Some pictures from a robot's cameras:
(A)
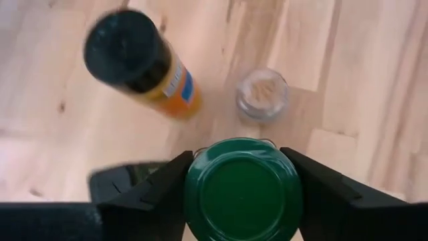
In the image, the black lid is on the left.
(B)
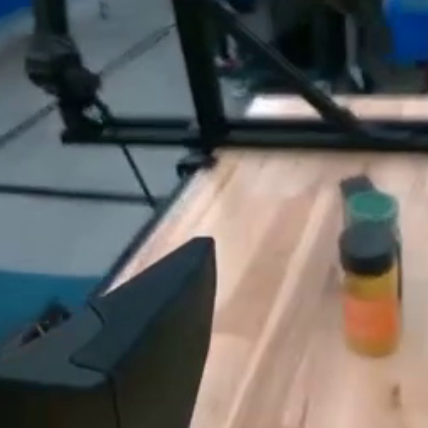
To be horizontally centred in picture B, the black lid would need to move left.
